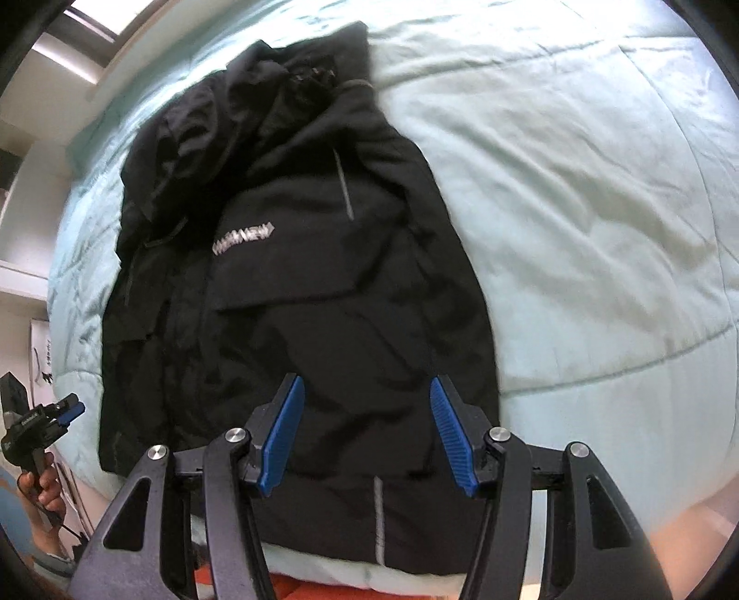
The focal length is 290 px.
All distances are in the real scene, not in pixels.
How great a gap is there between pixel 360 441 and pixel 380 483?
0.04 m

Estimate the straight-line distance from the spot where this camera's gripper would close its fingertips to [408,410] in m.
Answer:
0.07

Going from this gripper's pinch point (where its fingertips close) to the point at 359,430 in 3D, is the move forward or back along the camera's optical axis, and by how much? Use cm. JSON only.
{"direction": "forward", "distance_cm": 5.9}

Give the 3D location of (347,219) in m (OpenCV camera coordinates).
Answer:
(-0.017, -0.069, 0.221)

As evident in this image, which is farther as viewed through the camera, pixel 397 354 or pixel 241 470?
pixel 397 354

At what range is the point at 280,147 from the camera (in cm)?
24.2

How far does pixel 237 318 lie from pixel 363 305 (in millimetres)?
106

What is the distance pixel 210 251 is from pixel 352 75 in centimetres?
25.1

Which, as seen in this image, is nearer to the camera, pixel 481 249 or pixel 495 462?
pixel 495 462

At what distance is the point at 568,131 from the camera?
0.17 metres

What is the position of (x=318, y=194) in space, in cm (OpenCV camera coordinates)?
(-4.4, -9.6, 23.2)

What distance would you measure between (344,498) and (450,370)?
0.413 feet

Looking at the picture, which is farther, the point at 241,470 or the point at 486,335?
the point at 486,335

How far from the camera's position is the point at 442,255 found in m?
0.19

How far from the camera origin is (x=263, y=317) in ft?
0.71

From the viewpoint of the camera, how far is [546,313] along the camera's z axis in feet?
0.58

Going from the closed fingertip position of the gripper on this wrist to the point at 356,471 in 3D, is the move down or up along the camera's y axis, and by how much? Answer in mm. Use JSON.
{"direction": "down", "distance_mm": 84}

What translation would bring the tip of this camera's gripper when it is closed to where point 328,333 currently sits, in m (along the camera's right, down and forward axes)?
(-0.031, -0.016, 0.076)

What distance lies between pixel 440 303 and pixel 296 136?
20.6 centimetres

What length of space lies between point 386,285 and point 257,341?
0.361 feet

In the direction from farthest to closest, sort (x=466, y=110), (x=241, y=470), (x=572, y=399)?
(x=466, y=110) → (x=572, y=399) → (x=241, y=470)

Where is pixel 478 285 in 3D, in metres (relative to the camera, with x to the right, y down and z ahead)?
(0.075, -0.014, 0.188)

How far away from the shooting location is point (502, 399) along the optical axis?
0.594 feet

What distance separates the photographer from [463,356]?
0.18 metres

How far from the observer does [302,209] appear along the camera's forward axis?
0.766 feet

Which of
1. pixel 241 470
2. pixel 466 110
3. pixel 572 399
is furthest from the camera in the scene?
pixel 466 110

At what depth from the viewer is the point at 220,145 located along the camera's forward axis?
23.8 cm
